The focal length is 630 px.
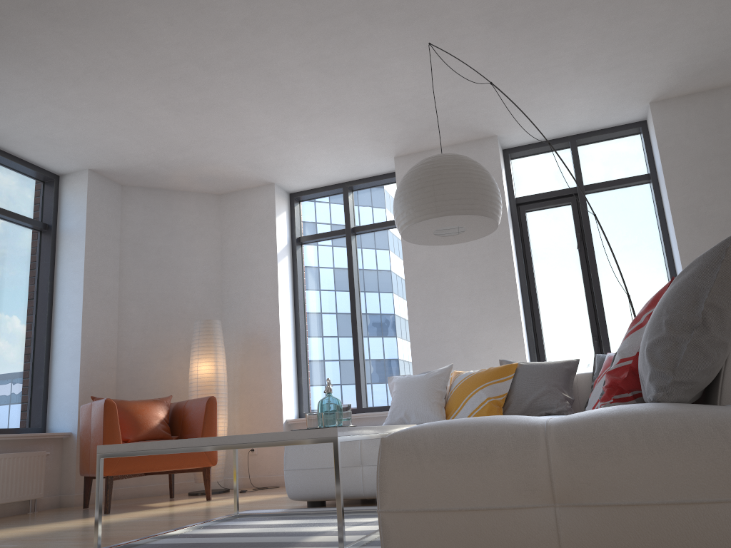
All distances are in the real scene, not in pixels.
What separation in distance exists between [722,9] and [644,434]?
3993 millimetres

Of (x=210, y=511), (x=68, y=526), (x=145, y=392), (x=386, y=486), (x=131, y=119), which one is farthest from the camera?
(x=145, y=392)

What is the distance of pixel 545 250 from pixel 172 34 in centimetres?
371

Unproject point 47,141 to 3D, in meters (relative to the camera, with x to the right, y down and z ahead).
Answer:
(-2.70, -1.12, 5.37)

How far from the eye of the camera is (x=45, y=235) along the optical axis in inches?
231

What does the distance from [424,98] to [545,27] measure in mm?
1123

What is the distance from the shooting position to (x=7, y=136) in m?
5.24

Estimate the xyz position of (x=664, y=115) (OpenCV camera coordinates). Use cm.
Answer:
(254, -135, 537)

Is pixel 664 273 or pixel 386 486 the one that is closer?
pixel 386 486

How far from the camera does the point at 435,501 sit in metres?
1.46

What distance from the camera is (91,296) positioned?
5728 mm

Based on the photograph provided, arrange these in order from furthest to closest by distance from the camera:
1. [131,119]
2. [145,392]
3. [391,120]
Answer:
[145,392]
[391,120]
[131,119]

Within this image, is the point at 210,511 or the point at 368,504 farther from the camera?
the point at 210,511

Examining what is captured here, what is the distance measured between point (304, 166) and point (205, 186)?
3.62ft

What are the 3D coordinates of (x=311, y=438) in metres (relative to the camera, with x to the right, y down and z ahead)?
(-0.20, 0.61, 2.34)

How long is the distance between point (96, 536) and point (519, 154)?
495 cm

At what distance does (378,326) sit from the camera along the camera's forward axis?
20.8 ft

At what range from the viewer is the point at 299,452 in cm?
389

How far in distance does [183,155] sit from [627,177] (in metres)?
4.06

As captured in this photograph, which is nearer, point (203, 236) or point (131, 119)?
point (131, 119)

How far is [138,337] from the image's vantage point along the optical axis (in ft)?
19.8

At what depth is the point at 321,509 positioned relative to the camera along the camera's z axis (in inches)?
143

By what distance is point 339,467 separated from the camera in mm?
2279
